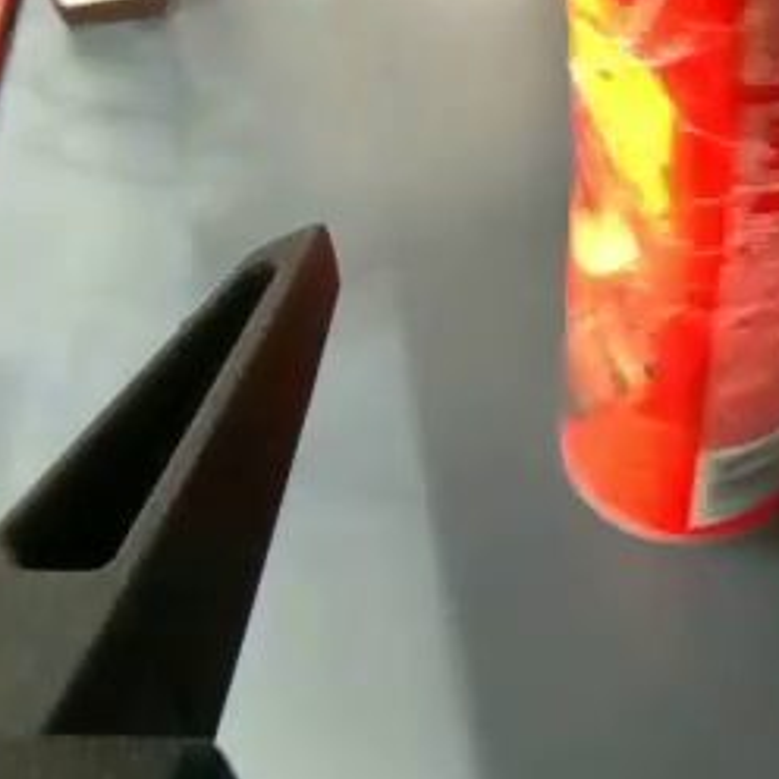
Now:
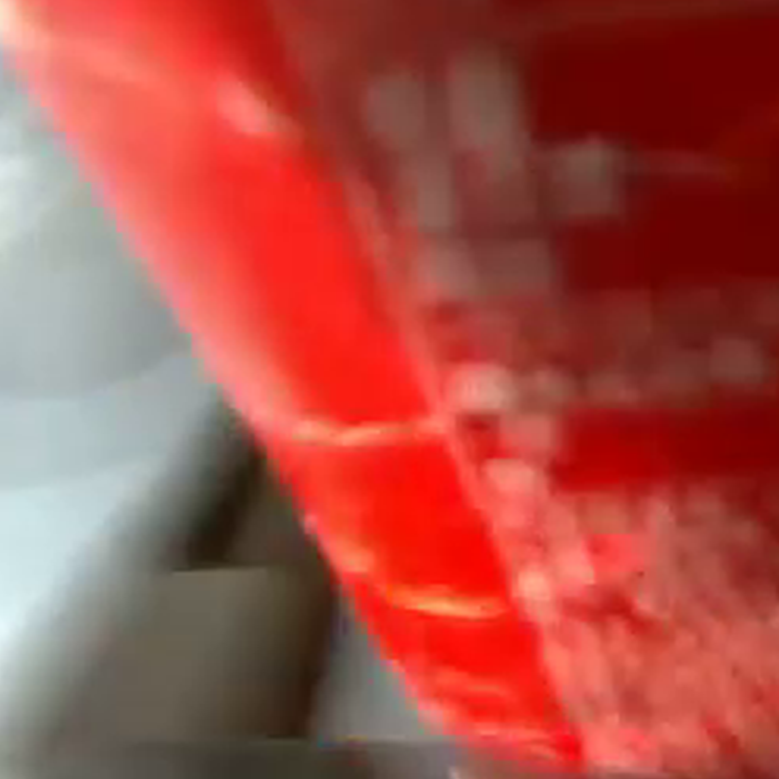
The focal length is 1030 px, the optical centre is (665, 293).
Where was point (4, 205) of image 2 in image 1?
[212, 183]
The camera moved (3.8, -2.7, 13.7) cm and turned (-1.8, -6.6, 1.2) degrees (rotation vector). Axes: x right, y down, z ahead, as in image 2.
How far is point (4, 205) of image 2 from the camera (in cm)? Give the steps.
In image 1: (212, 183)
Lens distortion: small
With the camera's turn undone = (212, 183) rotated by (1.8, 6.6, -1.2) degrees = (344, 163)
Parallax in x = 344 - 4 = 340 px
Pixels from centre = 344 - 665 = -321 px
Depth = (focal length × move right - pixels from centre × move ahead) / parallax = (1030 × 3.8 - (-321) × 13.7) / 340 = (3914 - (-4397.7)) / 340 = 8311.7 / 340 = 24.4 cm
